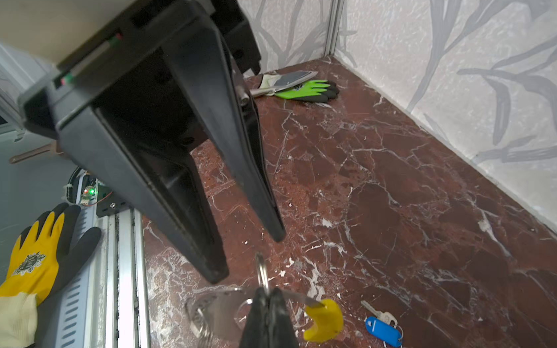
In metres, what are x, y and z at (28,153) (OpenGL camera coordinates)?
(-0.630, 0.049, -0.524)

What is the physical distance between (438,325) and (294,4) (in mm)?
843

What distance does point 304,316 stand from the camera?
35.2cm

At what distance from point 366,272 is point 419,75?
1.684 ft

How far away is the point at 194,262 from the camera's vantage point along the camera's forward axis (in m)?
0.085

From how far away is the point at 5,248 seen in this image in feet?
1.306

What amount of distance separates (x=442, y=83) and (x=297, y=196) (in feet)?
1.488

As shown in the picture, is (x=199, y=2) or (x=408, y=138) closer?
(x=199, y=2)

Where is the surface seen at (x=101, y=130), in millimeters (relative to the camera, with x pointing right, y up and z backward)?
(-66, 15, -79)

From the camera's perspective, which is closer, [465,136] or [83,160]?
[83,160]

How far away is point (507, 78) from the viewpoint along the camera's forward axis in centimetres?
46.6

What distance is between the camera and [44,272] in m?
0.341

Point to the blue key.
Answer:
(382, 329)

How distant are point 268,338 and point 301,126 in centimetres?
56.8

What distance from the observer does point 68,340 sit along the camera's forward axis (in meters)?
0.321

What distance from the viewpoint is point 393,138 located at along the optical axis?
1.922 feet

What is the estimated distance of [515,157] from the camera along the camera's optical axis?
0.494m

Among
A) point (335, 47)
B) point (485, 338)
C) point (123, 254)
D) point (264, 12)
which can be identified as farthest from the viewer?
point (335, 47)
